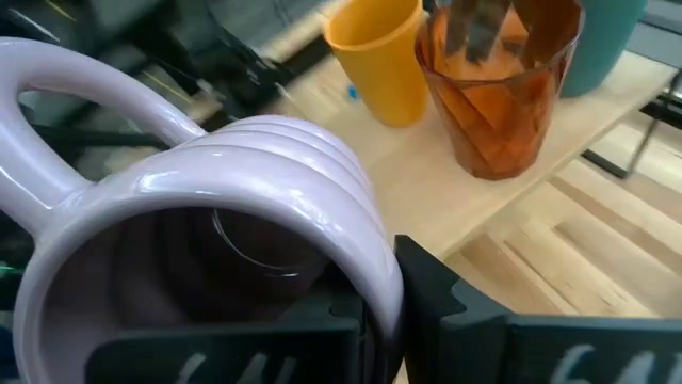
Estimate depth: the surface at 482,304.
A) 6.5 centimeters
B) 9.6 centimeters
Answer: A
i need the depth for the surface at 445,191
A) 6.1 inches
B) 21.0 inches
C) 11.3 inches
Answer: C
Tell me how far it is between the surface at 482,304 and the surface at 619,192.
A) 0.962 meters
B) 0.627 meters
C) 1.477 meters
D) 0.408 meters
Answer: D
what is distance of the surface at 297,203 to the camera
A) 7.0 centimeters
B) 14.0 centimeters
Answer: A
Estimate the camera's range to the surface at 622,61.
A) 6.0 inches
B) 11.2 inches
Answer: B
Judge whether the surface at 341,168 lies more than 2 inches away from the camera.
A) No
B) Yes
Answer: B
